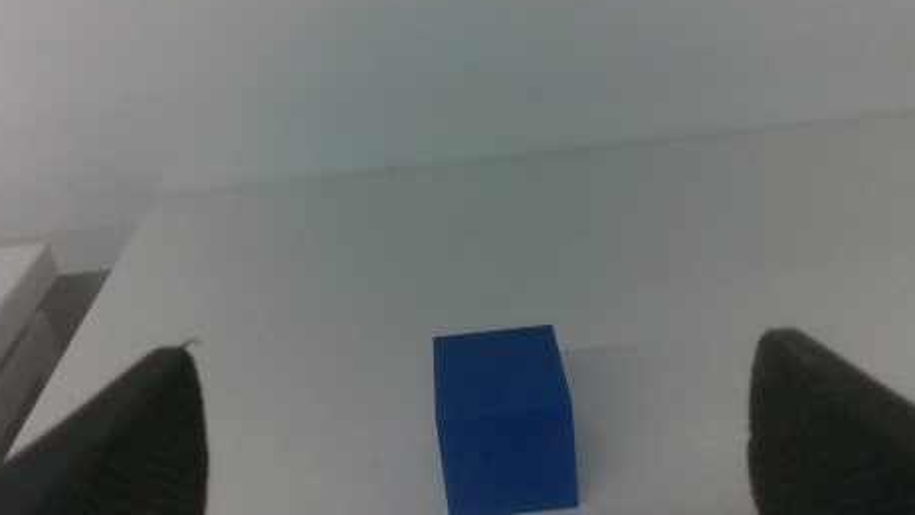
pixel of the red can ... not in view
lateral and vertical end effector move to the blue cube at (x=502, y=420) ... right by 0.015 m / down by 0.128 m
